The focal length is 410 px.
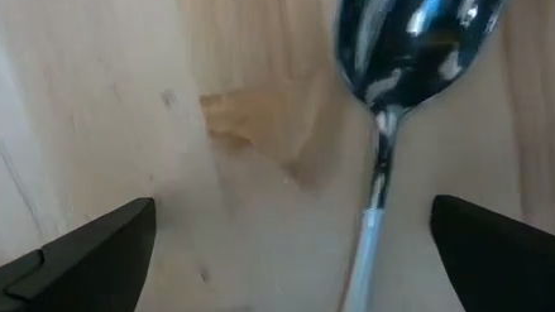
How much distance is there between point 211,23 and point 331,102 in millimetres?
36

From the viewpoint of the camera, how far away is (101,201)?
112 millimetres

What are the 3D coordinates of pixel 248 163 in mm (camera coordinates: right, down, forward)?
(-8, 2, 110)

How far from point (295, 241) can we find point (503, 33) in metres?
0.077

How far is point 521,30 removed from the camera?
0.103 m

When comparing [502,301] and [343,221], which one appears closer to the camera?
[502,301]

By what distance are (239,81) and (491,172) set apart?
0.073 m

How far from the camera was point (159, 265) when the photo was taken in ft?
0.389

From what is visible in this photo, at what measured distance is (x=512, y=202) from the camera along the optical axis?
0.387 ft

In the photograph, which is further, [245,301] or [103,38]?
[245,301]

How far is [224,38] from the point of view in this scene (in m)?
0.100

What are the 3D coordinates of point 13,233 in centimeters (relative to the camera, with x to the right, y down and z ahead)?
(-7.5, 2.2, 11.3)

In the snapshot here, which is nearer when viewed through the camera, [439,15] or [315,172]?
[439,15]

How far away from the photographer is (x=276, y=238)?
11.8cm

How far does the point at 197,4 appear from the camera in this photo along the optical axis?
0.319 ft

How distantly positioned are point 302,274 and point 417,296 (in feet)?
0.117

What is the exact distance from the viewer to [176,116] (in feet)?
0.346

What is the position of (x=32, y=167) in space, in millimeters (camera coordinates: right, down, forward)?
(-67, 3, 108)

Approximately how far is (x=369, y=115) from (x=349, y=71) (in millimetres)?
16

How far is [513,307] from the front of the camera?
8.1cm
